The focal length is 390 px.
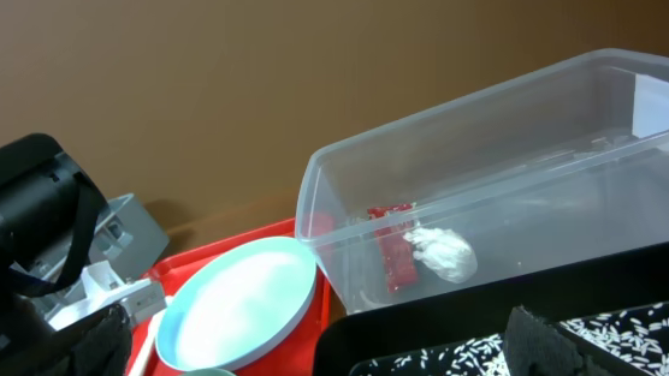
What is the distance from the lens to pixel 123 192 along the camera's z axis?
2.203ft

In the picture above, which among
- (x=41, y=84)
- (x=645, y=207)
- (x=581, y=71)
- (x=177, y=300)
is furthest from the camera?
(x=41, y=84)

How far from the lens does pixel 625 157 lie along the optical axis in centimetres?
25.0

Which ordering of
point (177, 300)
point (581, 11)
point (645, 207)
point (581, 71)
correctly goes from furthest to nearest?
point (581, 11) → point (177, 300) → point (581, 71) → point (645, 207)

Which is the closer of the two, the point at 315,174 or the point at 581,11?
the point at 315,174

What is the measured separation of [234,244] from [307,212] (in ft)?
0.770

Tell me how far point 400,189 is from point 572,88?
0.200 m

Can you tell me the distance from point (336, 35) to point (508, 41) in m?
0.236

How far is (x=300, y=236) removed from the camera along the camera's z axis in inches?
11.73

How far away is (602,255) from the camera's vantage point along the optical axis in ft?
0.943

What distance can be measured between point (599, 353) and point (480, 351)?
0.229m

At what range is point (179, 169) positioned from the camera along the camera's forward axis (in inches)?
25.41

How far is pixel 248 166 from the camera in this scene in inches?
25.12

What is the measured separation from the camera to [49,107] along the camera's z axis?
603 mm

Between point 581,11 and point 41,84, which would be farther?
point 41,84

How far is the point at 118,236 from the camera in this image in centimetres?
56.4

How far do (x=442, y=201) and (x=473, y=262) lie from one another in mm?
60

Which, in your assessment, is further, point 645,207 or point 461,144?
point 461,144

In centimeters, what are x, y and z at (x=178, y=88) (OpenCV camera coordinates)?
(-23.8, -15.2, 58.1)

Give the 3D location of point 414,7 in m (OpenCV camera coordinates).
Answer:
(0.107, -0.242, 0.521)

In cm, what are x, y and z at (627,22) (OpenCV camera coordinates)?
(38.6, -21.9, 52.3)

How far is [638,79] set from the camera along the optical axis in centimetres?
34.4

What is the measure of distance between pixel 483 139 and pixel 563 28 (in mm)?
240
